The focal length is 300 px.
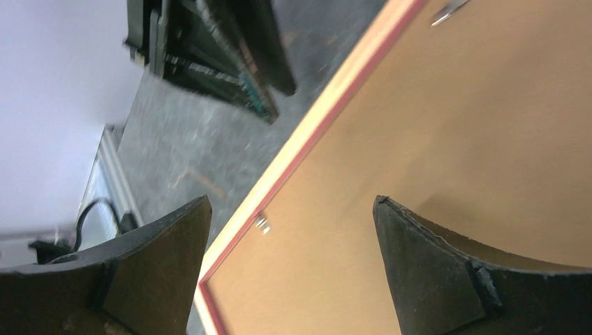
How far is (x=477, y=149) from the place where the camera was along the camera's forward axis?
0.163 meters

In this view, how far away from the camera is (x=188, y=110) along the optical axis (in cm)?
37.5

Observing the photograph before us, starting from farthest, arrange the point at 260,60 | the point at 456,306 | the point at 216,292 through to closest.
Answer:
the point at 216,292 → the point at 260,60 → the point at 456,306

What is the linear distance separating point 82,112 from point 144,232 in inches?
23.17

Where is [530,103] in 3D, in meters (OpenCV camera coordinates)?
(0.117, -0.032, 0.149)

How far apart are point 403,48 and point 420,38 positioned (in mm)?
11

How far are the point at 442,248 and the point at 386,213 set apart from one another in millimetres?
46

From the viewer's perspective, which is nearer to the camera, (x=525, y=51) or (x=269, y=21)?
(x=525, y=51)

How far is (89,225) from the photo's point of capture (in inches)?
24.46

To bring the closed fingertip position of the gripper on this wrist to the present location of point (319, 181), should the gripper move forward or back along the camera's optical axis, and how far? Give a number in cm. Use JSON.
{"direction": "forward", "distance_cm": 7.4}

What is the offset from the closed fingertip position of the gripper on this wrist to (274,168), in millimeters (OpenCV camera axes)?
(-14, -17, 89)

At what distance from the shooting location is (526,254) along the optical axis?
0.147 meters

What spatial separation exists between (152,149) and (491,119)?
42.1 cm

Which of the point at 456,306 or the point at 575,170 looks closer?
the point at 456,306

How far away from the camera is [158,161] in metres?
0.425

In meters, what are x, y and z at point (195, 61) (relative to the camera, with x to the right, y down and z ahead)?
(-0.062, -0.067, 0.187)

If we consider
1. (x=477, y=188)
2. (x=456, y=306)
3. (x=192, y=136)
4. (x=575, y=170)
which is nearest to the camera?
(x=456, y=306)

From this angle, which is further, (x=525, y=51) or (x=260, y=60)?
(x=260, y=60)

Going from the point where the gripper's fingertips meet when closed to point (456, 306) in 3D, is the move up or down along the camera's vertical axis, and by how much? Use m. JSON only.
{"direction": "down", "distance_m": 0.017}

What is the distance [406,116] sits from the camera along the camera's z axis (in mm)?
190

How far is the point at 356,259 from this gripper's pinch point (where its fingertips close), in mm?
85

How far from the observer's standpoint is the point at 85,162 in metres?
0.620

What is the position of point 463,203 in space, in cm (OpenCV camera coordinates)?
(9.4, 1.9, 16.7)

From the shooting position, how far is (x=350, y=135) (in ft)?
0.705

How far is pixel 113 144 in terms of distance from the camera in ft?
1.834

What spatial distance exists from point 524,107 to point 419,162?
2.28 inches

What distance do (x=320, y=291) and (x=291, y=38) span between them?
0.208 metres
